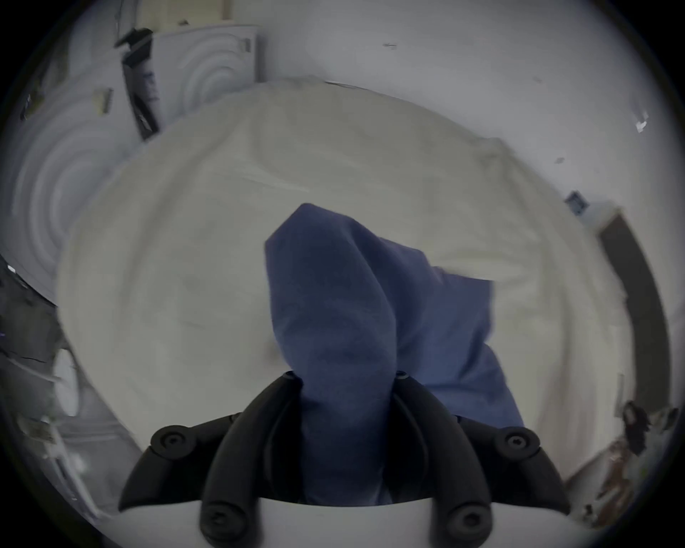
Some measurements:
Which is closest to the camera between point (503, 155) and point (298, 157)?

point (298, 157)

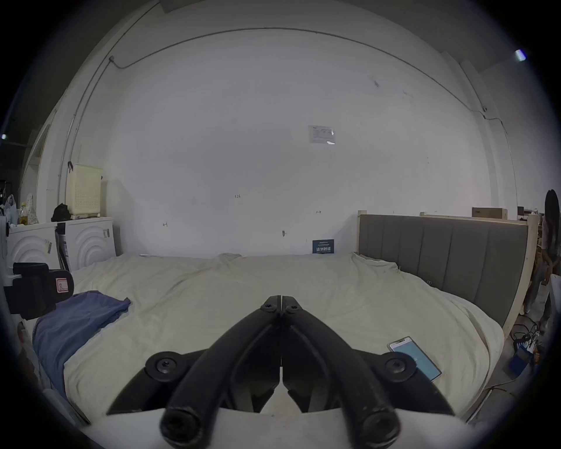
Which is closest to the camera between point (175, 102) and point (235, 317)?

point (235, 317)

